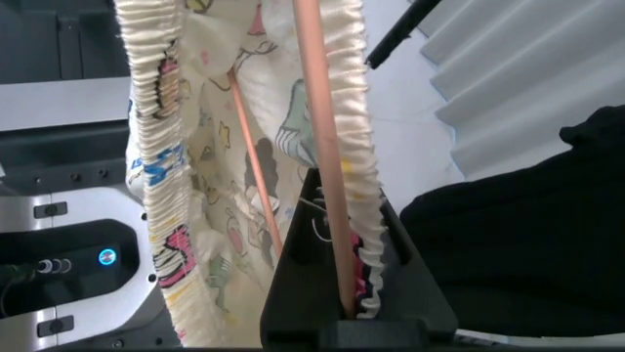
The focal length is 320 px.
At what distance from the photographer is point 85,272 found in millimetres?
297

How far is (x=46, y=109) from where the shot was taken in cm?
30.6

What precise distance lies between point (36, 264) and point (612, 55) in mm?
1462

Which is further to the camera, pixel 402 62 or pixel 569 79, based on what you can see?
pixel 402 62

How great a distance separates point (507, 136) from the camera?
1.28 metres

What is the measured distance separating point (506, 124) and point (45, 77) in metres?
1.46

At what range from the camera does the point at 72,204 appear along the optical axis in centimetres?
30.4

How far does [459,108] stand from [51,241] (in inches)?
61.93

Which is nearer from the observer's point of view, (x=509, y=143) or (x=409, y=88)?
(x=509, y=143)

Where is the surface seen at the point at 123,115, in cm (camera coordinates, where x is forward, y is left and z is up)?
(32.0, 19.1, 6.1)

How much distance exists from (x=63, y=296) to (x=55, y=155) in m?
0.14

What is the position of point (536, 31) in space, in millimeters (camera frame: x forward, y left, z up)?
(1175, -856, 542)

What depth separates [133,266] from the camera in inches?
11.87

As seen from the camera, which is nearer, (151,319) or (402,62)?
(151,319)

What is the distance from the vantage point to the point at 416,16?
70.7 centimetres

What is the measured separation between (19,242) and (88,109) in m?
0.14

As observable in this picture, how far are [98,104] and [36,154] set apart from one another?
7.7cm

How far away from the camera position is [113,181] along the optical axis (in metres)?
0.33

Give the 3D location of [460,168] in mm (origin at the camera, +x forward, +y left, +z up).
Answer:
(1509, -722, 33)

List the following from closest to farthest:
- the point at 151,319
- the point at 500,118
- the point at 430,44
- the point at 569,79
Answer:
the point at 151,319
the point at 569,79
the point at 500,118
the point at 430,44

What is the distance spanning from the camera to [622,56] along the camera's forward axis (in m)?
0.95

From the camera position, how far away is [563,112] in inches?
42.56

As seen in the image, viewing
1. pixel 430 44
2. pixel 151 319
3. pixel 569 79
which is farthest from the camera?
pixel 430 44
